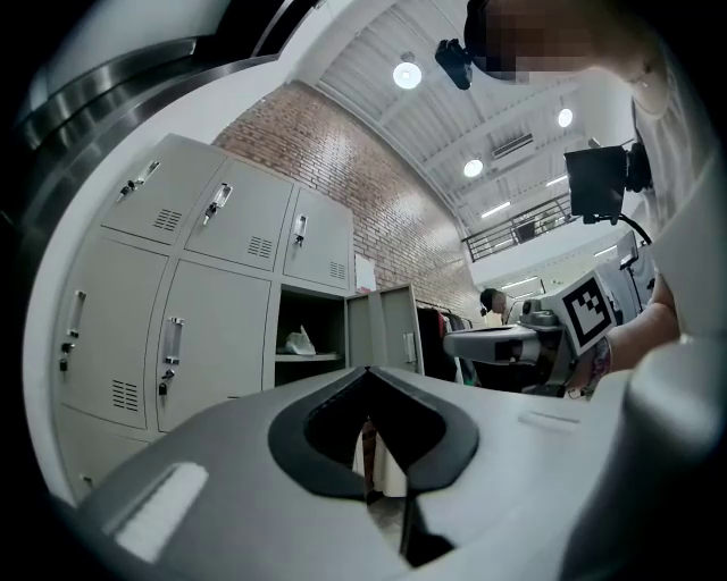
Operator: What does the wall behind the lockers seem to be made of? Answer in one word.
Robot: Brick
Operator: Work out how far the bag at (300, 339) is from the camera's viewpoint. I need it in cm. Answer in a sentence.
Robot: The depth is 54 cm.
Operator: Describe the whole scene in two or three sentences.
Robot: A gripper with dark jaws is in the foreground, facing a bank of grey metal lockers, one of which is open with a pale crumpled item on its shelf. On the right, a person with a blurred face is close to the camera, near a second device bearing a black-and-white square marker. Behind them are another person, some hanging clothes, a railing higher up and a white ceiling with round lights.
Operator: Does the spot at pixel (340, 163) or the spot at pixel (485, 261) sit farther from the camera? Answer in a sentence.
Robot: The spot at pixel (485, 261) is further.
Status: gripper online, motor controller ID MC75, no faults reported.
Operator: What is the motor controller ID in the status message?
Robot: MC75
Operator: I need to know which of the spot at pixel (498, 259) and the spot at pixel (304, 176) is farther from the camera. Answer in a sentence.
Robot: That would be the spot at pixel (498, 259).
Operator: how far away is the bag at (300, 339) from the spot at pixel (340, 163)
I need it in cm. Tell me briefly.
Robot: About 185 cm.
